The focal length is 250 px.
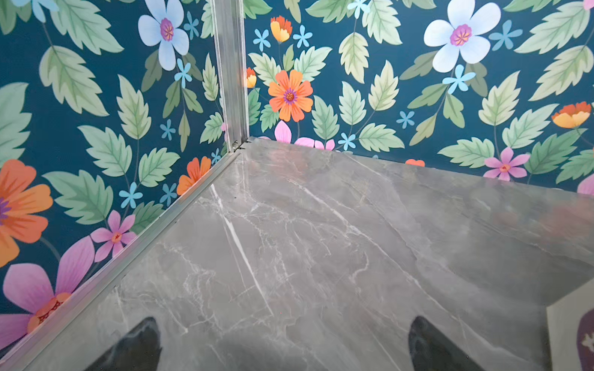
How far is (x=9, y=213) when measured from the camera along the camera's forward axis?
20.0 centimetres

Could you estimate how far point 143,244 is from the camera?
0.904 ft

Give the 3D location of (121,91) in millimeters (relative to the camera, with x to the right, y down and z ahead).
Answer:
(-197, -99, 276)

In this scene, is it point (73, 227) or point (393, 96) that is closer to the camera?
point (73, 227)

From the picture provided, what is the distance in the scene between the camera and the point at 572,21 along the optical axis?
0.33 meters

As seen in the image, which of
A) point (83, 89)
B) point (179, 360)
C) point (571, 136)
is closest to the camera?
point (179, 360)

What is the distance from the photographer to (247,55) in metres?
0.46

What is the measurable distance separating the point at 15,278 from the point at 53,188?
77 mm

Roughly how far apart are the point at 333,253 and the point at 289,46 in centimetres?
34.3

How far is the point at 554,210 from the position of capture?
354mm

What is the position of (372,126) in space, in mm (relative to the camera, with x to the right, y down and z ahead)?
(137, -101, 462)

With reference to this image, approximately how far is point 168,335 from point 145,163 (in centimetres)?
21.0

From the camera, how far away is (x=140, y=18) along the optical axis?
28.3 centimetres

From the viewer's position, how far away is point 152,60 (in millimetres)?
308

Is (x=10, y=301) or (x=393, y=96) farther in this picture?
(x=393, y=96)

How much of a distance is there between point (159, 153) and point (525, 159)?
565 millimetres

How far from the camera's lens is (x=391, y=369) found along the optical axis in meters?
0.19

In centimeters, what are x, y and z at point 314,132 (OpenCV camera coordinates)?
(3.3, -9.8, 49.9)

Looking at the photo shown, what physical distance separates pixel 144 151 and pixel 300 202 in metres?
0.21

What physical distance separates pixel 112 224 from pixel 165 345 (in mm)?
167

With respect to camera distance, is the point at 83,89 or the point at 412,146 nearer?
the point at 83,89

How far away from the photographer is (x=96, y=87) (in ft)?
0.82

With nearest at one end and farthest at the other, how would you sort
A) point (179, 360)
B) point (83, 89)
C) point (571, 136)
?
point (179, 360)
point (83, 89)
point (571, 136)
